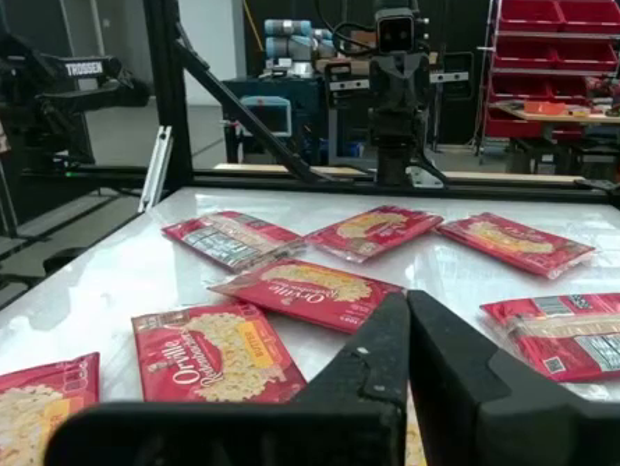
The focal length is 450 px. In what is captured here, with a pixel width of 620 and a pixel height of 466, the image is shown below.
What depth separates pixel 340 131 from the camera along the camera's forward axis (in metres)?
2.793

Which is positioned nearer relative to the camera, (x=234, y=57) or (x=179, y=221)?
(x=179, y=221)

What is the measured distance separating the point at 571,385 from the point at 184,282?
1.182 ft

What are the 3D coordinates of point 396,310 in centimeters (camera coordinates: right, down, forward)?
(1.8, 1.6, 9.1)

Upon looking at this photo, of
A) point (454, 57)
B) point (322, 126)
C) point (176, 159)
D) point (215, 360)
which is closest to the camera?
point (215, 360)

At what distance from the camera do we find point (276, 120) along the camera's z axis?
2714 millimetres

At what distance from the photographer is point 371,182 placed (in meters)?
0.741

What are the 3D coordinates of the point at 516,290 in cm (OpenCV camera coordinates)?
(20.9, 5.9, 43.7)

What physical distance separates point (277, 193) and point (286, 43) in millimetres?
2305

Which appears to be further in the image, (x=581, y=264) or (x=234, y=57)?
(x=234, y=57)

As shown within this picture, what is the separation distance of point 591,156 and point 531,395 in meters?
3.035

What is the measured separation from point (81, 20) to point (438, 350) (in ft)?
14.761

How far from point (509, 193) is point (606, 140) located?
8.432 ft

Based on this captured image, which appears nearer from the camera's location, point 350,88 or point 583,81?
point 350,88

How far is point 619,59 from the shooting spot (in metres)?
3.338

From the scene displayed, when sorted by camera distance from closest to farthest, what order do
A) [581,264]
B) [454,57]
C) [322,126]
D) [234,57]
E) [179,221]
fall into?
1. [581,264]
2. [454,57]
3. [179,221]
4. [322,126]
5. [234,57]

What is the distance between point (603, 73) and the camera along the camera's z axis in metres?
3.259

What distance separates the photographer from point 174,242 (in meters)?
0.567

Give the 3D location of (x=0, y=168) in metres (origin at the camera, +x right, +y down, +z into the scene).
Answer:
(-1.763, -0.372, 2.770)

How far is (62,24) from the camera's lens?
3157mm

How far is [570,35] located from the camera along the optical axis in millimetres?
3286

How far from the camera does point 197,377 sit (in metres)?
0.318

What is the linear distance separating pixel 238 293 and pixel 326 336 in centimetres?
9.4
